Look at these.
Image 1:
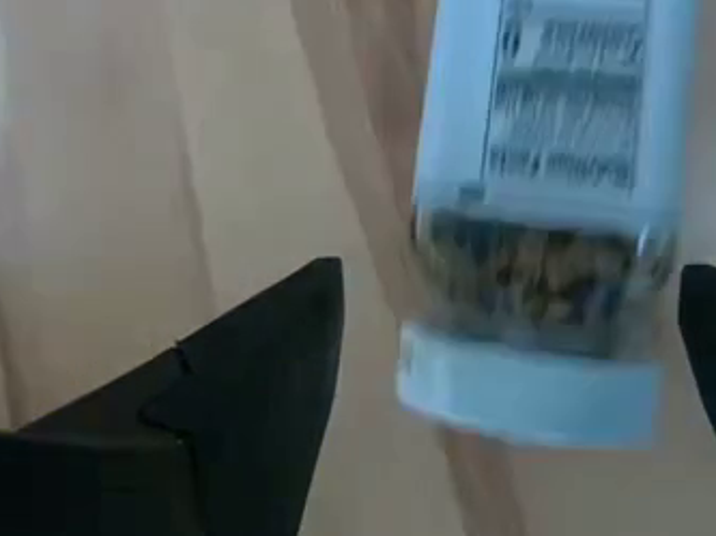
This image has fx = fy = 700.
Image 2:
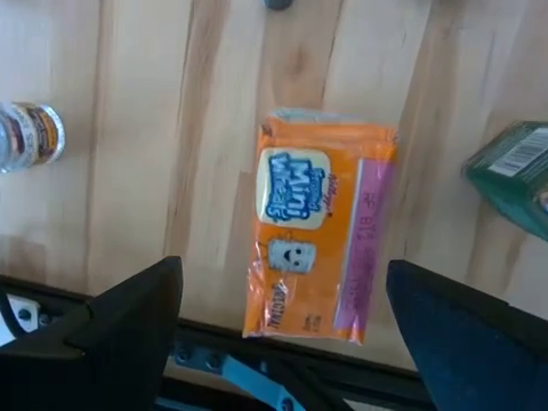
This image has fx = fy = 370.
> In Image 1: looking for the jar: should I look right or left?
Right
